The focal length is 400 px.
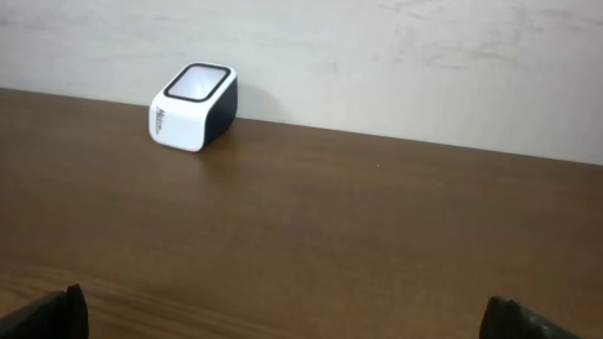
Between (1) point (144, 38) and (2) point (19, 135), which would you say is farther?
(1) point (144, 38)

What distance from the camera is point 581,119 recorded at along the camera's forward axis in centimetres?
56.4

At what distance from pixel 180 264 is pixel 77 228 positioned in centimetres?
12.1

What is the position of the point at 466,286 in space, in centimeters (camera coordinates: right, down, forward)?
(14.2, 10.1, 35.6)

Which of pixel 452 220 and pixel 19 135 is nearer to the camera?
pixel 452 220

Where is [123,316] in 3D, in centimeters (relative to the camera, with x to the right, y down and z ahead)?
(-13.6, 11.2, 29.6)

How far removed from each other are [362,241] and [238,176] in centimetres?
17.6

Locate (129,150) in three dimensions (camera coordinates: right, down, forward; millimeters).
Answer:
(-236, -26, 534)

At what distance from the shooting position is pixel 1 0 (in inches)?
25.08

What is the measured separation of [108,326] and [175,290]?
0.184 ft

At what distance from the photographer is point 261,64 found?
608 millimetres

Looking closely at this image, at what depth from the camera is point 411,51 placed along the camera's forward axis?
1.840 ft

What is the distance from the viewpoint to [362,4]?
54.3cm

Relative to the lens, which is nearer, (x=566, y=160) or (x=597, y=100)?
(x=597, y=100)

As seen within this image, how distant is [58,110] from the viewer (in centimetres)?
63.6

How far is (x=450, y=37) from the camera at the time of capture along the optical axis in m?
0.545

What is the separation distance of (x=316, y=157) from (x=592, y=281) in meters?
0.318

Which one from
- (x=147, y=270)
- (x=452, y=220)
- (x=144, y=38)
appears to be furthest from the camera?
(x=144, y=38)

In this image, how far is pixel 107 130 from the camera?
581mm

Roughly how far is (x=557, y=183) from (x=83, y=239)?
22.05 inches

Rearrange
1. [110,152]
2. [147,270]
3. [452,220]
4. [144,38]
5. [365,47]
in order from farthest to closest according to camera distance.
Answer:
[144,38] → [365,47] → [110,152] → [452,220] → [147,270]

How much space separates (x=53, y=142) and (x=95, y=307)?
0.335 meters

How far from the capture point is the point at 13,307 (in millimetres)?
293
